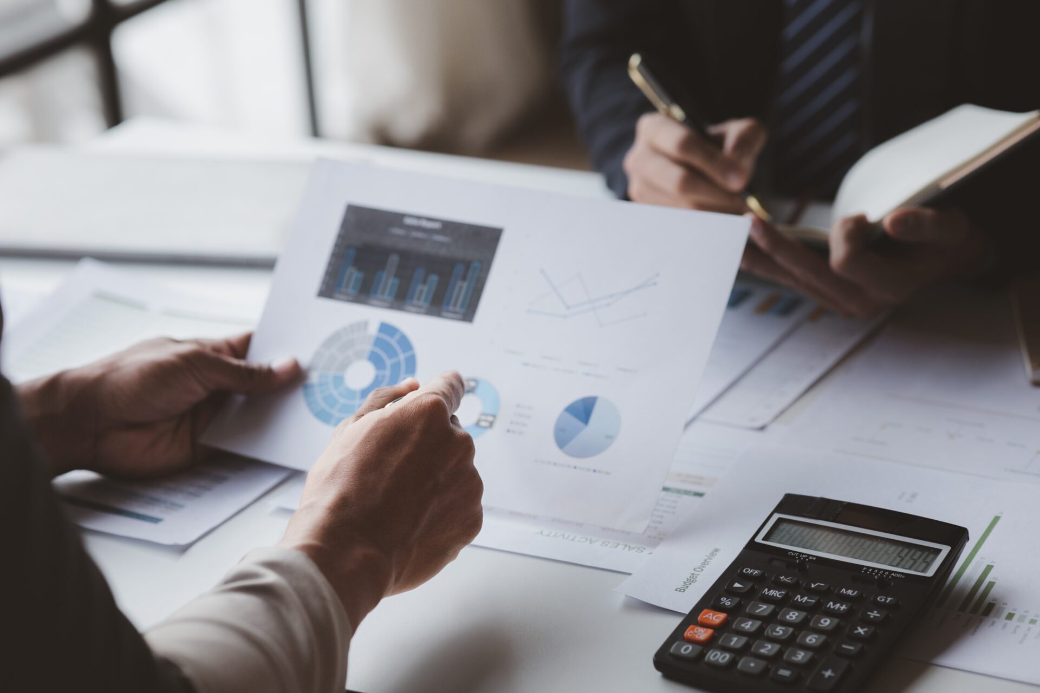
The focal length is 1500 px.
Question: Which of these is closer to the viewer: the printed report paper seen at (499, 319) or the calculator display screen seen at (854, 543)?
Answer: The calculator display screen

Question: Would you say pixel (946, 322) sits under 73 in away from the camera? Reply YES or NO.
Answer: YES

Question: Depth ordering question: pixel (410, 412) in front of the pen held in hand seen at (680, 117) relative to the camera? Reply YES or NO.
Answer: YES

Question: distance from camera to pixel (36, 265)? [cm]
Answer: 116.1 cm

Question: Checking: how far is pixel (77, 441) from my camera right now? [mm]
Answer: 861 mm

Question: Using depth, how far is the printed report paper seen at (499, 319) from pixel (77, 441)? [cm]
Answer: 25.2 cm

